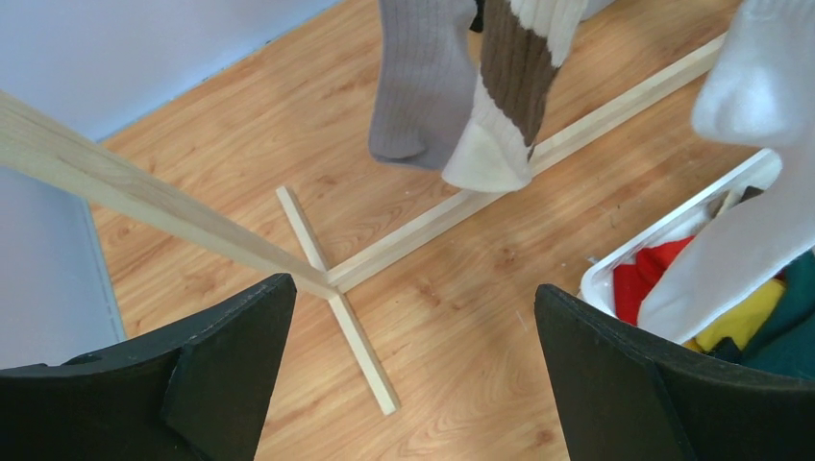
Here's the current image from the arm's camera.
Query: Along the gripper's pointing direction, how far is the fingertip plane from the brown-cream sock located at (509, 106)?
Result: roughly 74 millimetres
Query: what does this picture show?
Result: a gripper's two dark fingers near a wooden rack with socks hanging above a wood floor, and a white bin of colourful fabric off to the right.
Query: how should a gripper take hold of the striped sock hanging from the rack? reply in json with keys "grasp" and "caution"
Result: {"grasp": "close the fingers gently on the fabric near its lower end", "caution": "pull slowly so the wooden rack doesn't tip and the neighbouring sock isn't caught"}
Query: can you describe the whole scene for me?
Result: a light wooden frame stands on a wood-look floor beside a pale wall, with socks or similar cloth items hanging down from above. on the right there's a white container with red, yellow and dark green fabric in it. two dark gripper fingers reach in from the bottom corners, and neither is holding anything.
